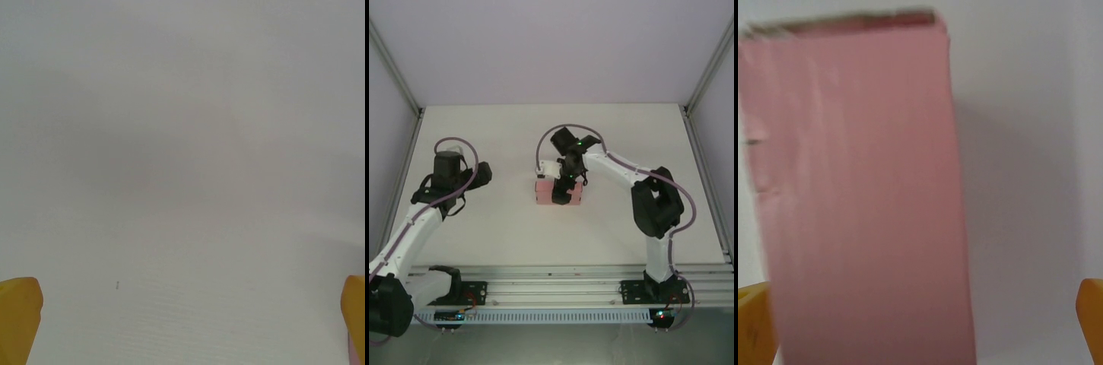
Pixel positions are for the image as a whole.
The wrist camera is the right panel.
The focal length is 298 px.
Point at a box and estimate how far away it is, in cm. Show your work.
Pixel: (853, 198)
Edges: (756, 204), (961, 186)
Size in pixels = √((961 - 756)² + (204 - 186)²) = 206 px
True size ≈ 4.4 cm
Depth = focal length · true size / size in pixels = 298 · 4.4 / 206 = 6.4 cm
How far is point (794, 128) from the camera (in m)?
0.06
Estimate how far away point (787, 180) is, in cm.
6.3
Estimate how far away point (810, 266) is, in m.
0.07
